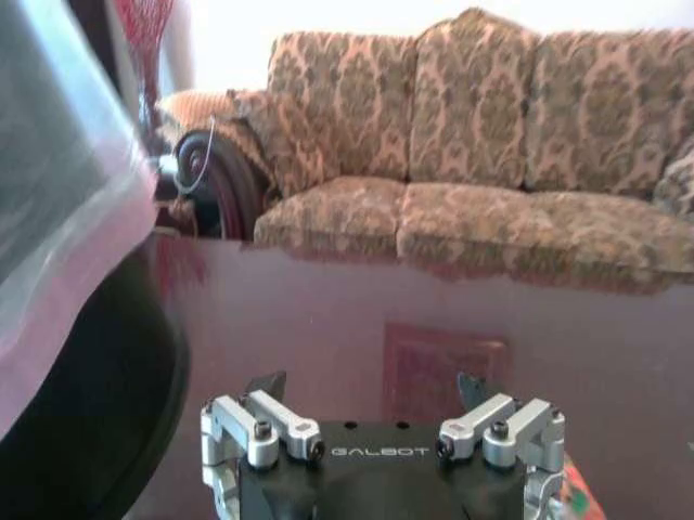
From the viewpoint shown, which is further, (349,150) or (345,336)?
(349,150)

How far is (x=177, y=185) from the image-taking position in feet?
4.76

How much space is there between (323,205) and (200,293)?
696 mm

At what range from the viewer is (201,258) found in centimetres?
86.4

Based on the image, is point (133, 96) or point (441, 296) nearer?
point (441, 296)

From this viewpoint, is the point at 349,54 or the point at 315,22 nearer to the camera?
the point at 349,54

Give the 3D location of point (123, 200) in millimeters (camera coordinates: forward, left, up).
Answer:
(222, 144, 30)

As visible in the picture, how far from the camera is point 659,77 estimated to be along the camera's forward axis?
4.889ft

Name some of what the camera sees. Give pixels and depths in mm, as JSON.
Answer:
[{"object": "table", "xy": [434, 314], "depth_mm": 677}]

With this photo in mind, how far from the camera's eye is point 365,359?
0.56m

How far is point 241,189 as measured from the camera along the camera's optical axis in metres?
1.36

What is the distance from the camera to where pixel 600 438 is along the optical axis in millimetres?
438

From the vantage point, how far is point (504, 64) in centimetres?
163.8

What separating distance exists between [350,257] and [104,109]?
0.68m

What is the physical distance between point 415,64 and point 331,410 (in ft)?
5.17

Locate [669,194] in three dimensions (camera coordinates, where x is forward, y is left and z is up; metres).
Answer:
(1.462, -1.335, 0.219)

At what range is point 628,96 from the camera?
4.984ft

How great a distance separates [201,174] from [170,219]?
321 mm
